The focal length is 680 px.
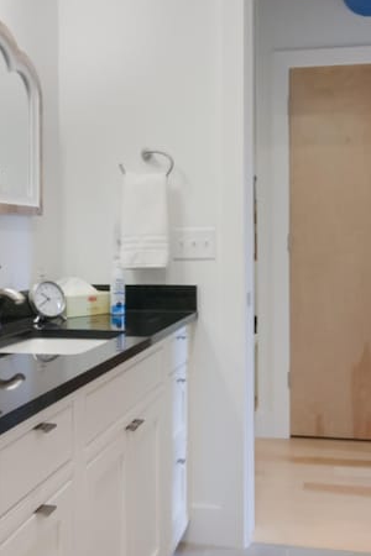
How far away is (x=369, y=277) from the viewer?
11.9 feet

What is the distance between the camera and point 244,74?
7.85 feet

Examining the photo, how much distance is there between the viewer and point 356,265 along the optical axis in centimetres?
364

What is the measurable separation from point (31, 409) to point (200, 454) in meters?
1.47

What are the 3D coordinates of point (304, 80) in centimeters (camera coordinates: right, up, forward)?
(65, 107, 364)

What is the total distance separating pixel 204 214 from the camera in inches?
96.0

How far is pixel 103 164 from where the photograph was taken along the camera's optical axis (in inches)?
99.3

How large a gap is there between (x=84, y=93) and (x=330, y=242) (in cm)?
170

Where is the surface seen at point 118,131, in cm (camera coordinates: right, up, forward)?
(-25, 54, 250)

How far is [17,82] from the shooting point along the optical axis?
86.2 inches

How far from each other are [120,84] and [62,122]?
266mm

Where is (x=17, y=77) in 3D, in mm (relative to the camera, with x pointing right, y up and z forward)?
(-541, 650, 2188)

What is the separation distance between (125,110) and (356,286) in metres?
1.75

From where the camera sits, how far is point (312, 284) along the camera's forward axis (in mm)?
3695

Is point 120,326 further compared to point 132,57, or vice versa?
point 132,57

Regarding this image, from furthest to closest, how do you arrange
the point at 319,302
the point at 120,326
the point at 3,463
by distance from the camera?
the point at 319,302 → the point at 120,326 → the point at 3,463

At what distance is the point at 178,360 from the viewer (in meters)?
2.30

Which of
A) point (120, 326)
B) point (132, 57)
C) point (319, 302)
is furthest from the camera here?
point (319, 302)

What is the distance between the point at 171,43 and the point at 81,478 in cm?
164

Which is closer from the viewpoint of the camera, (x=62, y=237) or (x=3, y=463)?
(x=3, y=463)

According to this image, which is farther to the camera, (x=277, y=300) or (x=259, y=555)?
(x=277, y=300)

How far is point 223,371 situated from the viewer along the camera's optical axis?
2450mm

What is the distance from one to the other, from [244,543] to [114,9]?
1999 millimetres
